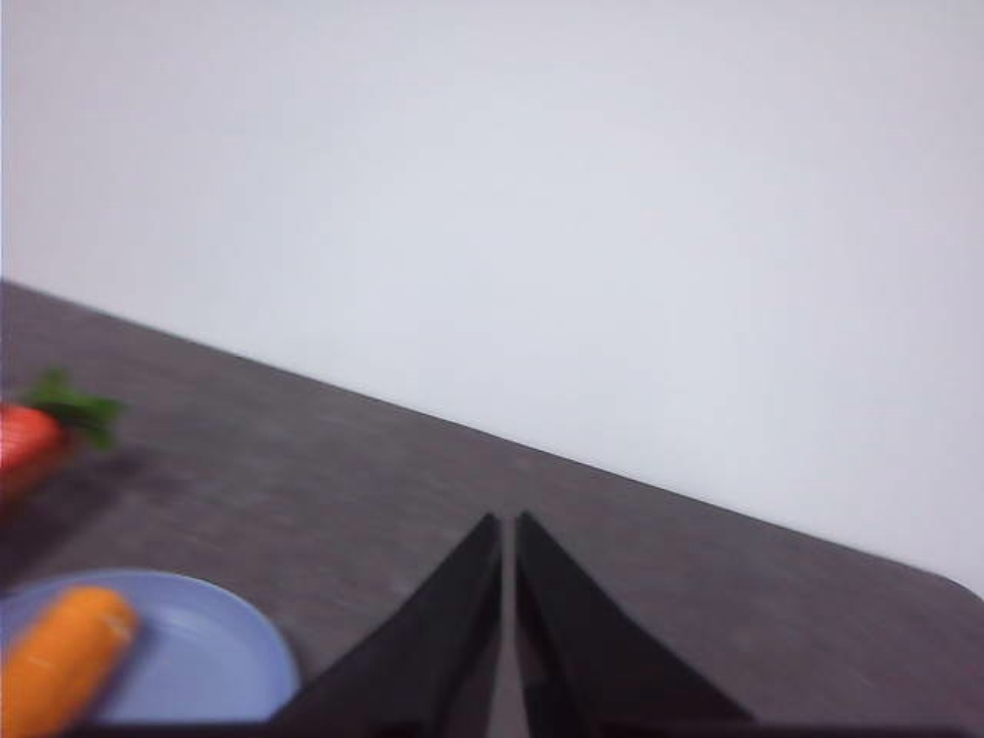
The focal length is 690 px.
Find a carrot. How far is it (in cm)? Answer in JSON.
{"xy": [62, 660], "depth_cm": 35.1}
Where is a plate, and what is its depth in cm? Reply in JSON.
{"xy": [217, 654], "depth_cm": 42.2}
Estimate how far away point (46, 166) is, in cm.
78.2
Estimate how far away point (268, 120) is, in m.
0.71
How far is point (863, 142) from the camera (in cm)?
59.9
